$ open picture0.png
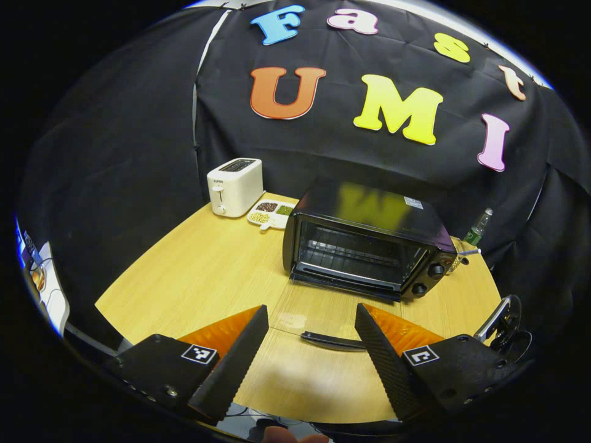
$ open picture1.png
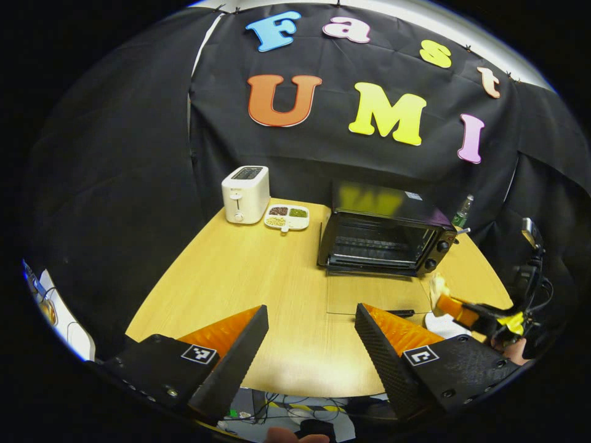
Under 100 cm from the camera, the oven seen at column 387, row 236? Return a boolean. true
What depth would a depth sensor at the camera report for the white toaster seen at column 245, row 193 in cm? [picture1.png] 55.7 cm
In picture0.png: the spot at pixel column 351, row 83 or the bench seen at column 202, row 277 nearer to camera the bench seen at column 202, row 277
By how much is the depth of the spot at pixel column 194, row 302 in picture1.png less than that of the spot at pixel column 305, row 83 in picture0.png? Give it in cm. 22.5 cm
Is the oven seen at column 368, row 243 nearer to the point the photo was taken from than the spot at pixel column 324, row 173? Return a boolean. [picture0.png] true
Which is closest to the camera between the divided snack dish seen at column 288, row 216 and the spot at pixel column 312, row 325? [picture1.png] the spot at pixel column 312, row 325
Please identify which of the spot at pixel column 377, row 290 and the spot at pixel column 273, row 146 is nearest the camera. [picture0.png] the spot at pixel column 377, row 290
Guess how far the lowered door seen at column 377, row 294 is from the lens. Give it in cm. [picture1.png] 40.5 cm
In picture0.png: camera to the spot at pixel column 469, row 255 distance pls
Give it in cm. 47.9 cm
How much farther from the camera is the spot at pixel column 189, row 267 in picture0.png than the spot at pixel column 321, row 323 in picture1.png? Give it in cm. 7.7 cm
